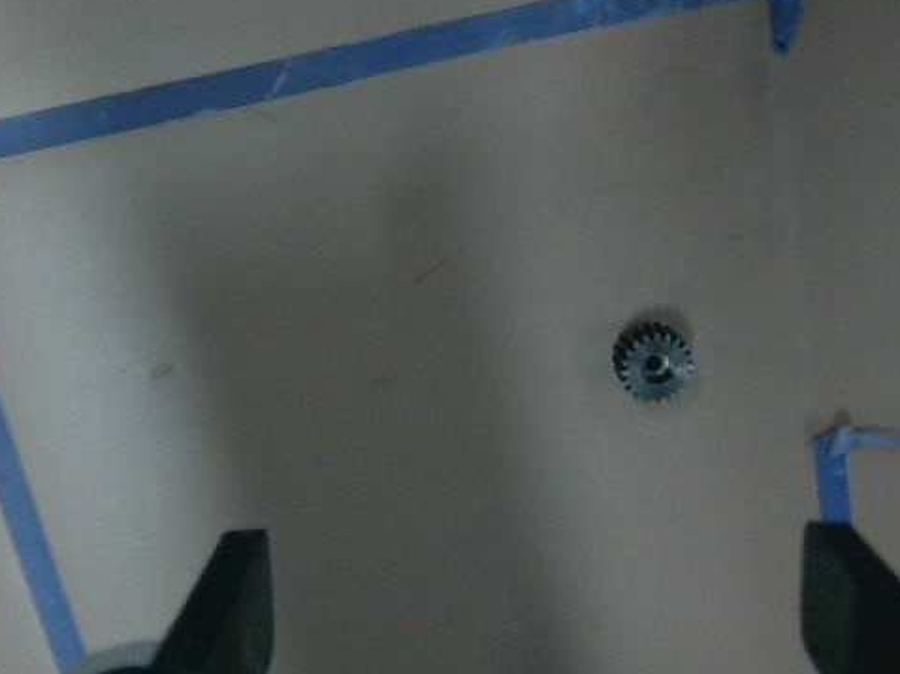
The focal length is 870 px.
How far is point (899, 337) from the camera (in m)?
0.264
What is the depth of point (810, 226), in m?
0.254
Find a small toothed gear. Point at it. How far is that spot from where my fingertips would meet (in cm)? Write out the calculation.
Where the fingertips would meet: at (530, 544), depth ≈ 16.0 cm
Small toothed gear: at (652, 358), depth ≈ 25.5 cm
Ahead = object depth - fingertip depth = 25.5 - 16.0 = 9.5 cm
Right of the fingertips ≈ 4.3 cm
Down from the fingertips ≈ -2.0 cm
Total distance = sqrt(ahead^2 + right^2 + down^2) = sqrt(9.5^2 + 4.3^2 + (-2.0)^2) = 10.6 cm
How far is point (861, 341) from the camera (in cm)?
26.4
